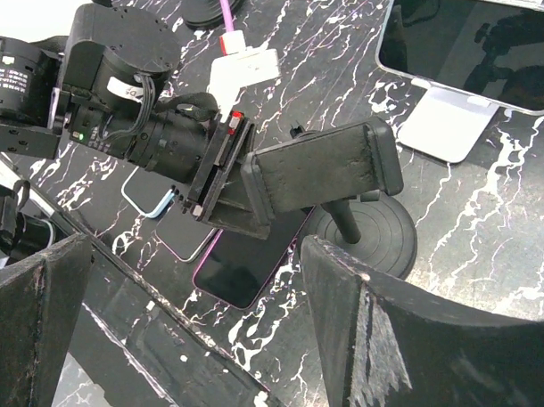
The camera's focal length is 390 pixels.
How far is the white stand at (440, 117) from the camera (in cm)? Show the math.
Physical span ≈ 6.7 cm
Edges: (418, 103), (475, 141)
Span in pixels = √((475 − 418)² + (141 − 103)²) = 69 px
Depth = focal length × physical span ÷ span in pixels = 390 × 6.7 ÷ 69 = 37.9 cm
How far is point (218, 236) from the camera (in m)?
0.450
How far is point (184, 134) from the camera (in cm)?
31.9
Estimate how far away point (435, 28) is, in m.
0.328
